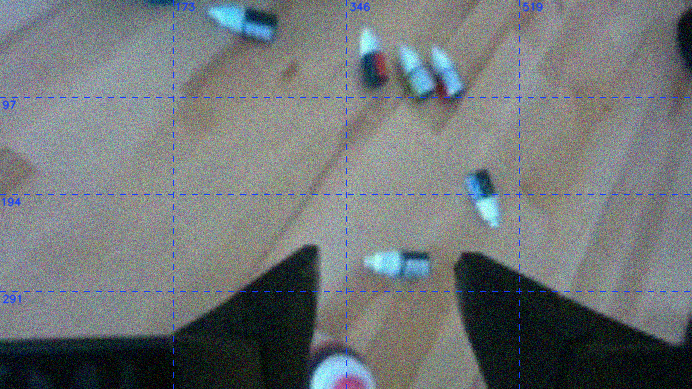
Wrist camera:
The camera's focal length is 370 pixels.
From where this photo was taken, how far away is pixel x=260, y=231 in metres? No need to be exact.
Approx. 0.26 m
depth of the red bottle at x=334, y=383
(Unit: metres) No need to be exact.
Approx. 0.16 m
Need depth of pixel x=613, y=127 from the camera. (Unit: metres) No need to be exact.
Approx. 0.39 m
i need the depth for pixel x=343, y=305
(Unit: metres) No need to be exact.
Approx. 0.27 m
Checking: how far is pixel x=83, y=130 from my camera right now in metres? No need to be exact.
Approx. 0.24 m
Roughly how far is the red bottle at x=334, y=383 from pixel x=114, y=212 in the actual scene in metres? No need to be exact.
Approx. 0.18 m
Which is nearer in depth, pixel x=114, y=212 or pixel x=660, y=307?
Pixel x=114, y=212
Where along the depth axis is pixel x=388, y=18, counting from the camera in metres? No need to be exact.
Approx. 0.33 m
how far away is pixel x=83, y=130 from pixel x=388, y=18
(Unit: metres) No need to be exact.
Approx. 0.25 m
